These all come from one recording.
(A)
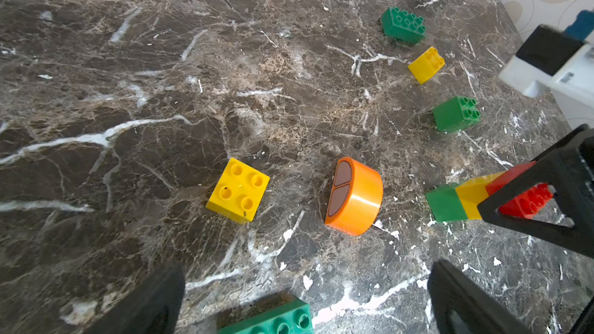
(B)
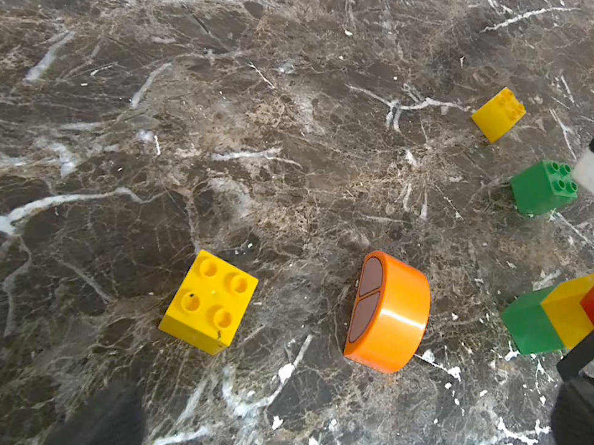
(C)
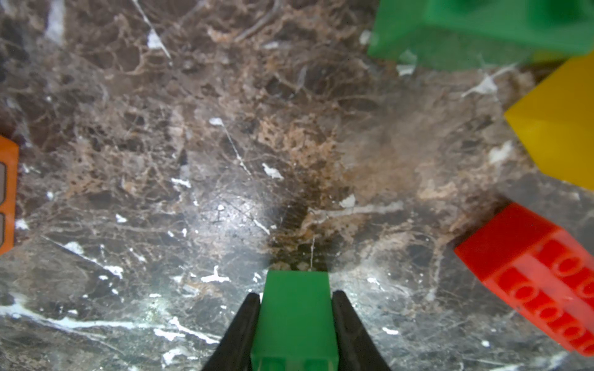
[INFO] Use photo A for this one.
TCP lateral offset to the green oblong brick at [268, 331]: left: 1.0 in
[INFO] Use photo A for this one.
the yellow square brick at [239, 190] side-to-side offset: left: 1.8 in
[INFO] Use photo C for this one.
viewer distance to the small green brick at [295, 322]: 3.3 in
